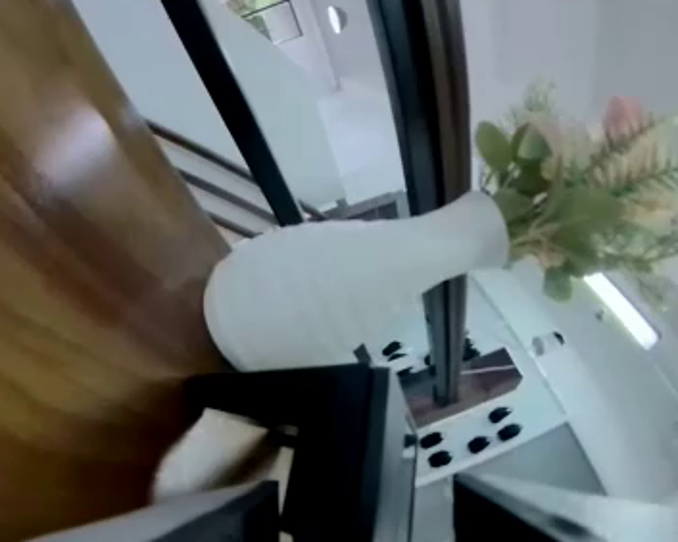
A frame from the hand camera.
Estimate the distance from the camera to point (193, 252). A rough figure will do.
220 mm.

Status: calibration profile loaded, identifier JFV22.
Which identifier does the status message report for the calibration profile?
The reported identifier is JFV22.

Quick one: depth of the white vase seen at (348, 283)? A rough figure will do.
181 mm.

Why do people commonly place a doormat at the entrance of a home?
A doormat allows people to wipe dirt and moisture from their shoes before entering.

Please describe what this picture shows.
The picture, which appears turned on its side, shows a white vase of flowers and leaves on a glossy wooden surface beside a black object, with dark vertical frames and a bright interior beyond.

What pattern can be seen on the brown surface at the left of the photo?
It has a wood grain with lighter and darker streaks.

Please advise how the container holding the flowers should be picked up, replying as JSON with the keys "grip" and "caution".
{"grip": "Hold it gently but securely around its body or narrower neck.", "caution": "Keep it upright and avoid crushing the flowers or knocking it against nearby objects."}

What is the distance between the white vase seen at (348, 283) and point (181, 406), measured point to point? A rough figure will do.
125 mm.

